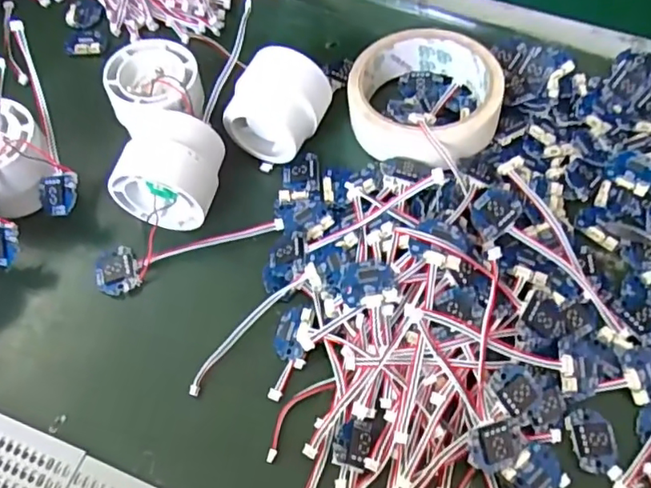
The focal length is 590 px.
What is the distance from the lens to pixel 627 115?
0.390 metres

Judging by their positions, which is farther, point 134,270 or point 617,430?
point 134,270

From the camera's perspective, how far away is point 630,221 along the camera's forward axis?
0.355 meters

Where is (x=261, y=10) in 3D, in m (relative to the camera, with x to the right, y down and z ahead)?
(-0.048, -0.175, 0.444)

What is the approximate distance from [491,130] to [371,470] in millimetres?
218

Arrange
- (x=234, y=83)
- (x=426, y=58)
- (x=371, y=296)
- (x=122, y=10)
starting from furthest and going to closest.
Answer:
(x=122, y=10) > (x=426, y=58) > (x=234, y=83) > (x=371, y=296)

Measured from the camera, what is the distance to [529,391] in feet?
0.951

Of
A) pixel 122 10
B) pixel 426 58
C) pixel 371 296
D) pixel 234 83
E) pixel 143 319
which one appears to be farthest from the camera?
pixel 122 10

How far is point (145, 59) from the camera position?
36.5 centimetres

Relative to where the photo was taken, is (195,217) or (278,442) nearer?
(278,442)

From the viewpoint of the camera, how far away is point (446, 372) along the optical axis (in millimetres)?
287

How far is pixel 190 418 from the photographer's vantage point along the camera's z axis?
0.301m

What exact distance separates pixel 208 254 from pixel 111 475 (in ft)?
0.420

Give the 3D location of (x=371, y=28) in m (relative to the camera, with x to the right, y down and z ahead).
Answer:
(0.033, -0.158, 0.433)

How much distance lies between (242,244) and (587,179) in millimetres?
212

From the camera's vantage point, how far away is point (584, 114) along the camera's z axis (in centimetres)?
38.3

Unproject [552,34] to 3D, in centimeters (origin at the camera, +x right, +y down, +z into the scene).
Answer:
(17.2, -15.9, 44.8)

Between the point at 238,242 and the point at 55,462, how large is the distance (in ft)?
0.485

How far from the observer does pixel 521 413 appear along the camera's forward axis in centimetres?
28.9

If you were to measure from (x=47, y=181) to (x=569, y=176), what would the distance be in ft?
1.007

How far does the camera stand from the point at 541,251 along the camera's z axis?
327mm

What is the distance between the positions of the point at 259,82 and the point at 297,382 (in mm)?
181

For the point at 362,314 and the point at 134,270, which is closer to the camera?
the point at 362,314
